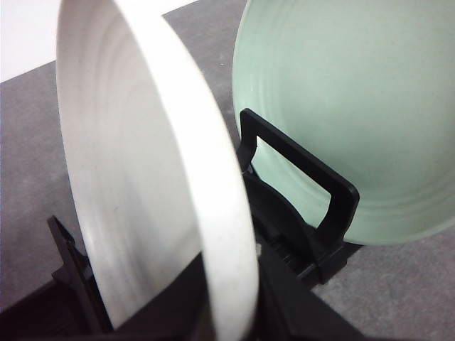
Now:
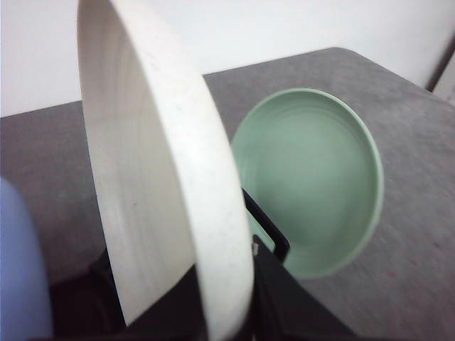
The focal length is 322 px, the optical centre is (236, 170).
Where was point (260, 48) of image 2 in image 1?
out of view
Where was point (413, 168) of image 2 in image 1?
out of view
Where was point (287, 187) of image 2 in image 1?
[335, 105]
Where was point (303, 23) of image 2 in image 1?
out of view
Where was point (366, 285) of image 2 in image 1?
out of view
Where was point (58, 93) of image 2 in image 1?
[17, 57]
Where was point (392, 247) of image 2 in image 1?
out of view
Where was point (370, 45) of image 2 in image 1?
out of view
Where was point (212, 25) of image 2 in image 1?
out of view
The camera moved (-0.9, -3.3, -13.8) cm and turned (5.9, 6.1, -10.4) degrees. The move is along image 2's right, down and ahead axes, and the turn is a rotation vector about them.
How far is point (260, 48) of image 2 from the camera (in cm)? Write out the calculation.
Same point in image 1: out of view, so can't triangulate
Depth ≈ 76.5 cm
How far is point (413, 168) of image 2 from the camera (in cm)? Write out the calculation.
Same point in image 1: out of view, so can't triangulate
Depth ≈ 55.2 cm
